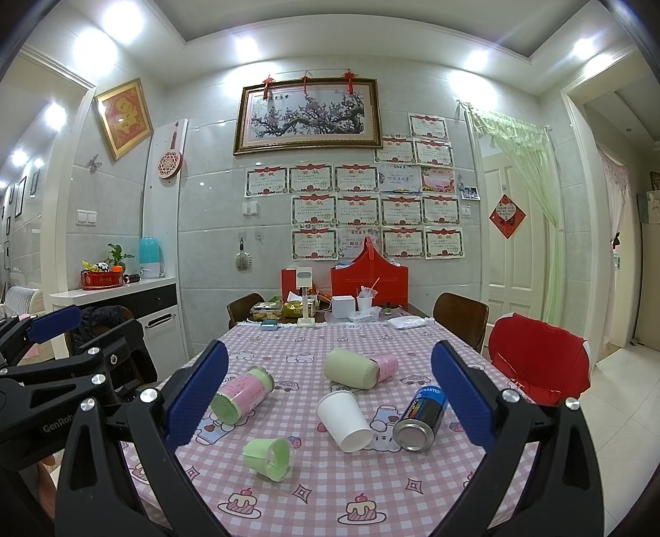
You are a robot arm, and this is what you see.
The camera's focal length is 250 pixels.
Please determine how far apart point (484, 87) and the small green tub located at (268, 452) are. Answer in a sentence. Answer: My estimate is 252.8 centimeters.
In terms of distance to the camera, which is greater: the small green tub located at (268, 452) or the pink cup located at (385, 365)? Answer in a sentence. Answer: The farther one is the pink cup.
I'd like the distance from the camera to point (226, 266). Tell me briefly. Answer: 156.0 centimeters.
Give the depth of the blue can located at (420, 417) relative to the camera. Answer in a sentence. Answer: Its depth is about 30.0 centimeters.
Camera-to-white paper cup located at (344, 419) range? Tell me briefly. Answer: About 32.7 centimeters.
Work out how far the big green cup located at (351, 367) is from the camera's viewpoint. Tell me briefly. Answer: Roughly 50.3 centimeters.
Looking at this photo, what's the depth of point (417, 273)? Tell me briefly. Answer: Roughly 152.6 centimeters.
